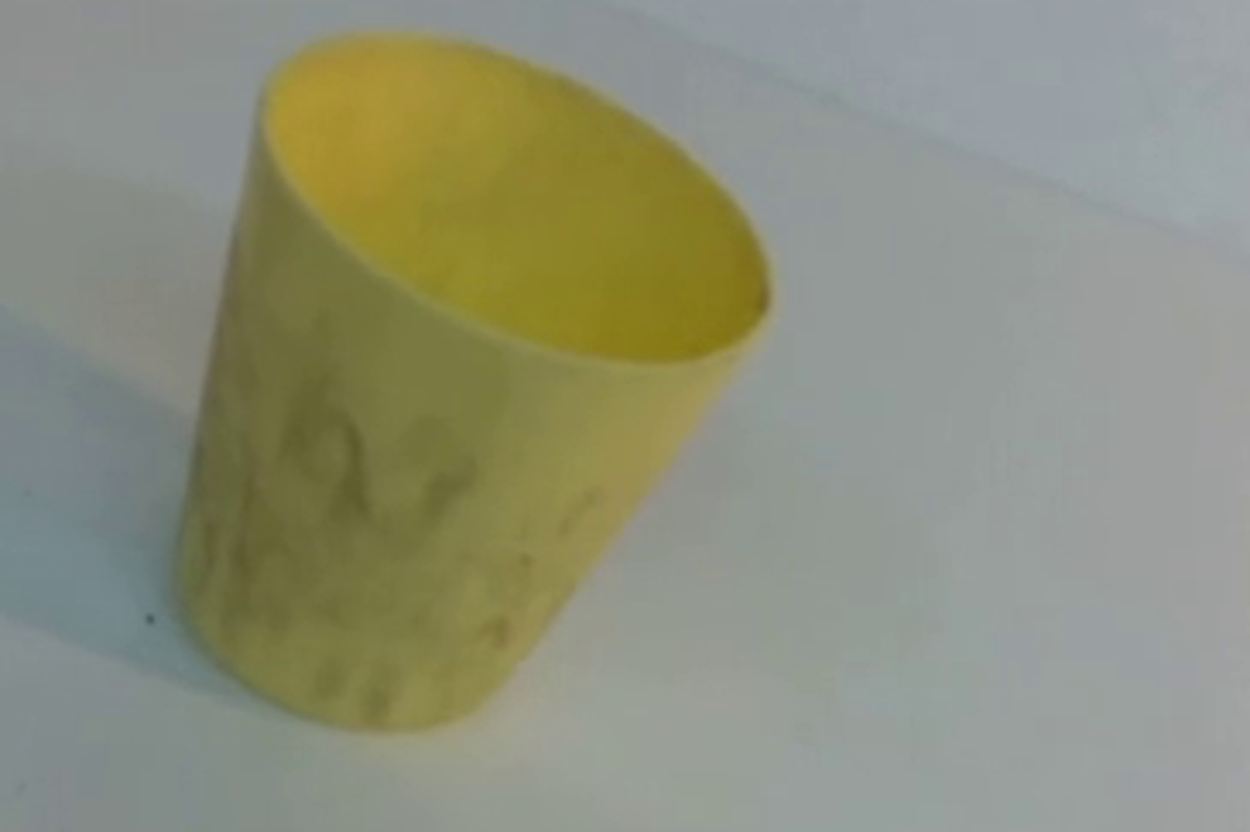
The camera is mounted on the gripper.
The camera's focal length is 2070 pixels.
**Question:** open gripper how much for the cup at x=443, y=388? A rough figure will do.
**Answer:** 7cm or so.

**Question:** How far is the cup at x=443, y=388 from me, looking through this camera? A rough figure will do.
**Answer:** Somewhere near 27cm.

